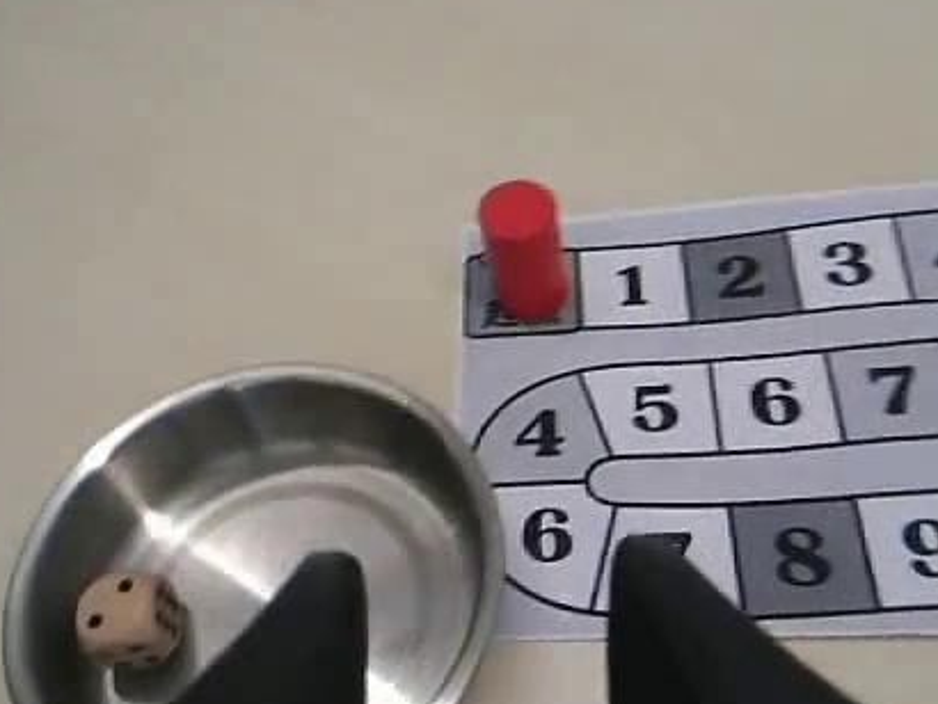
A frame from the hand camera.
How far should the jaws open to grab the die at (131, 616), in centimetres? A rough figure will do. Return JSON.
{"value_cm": 4}

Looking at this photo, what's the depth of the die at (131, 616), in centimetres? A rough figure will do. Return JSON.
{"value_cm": 41}

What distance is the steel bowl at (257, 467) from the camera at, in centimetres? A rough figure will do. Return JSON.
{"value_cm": 47}

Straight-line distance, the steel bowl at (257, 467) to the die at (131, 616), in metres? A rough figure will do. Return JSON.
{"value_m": 0.08}

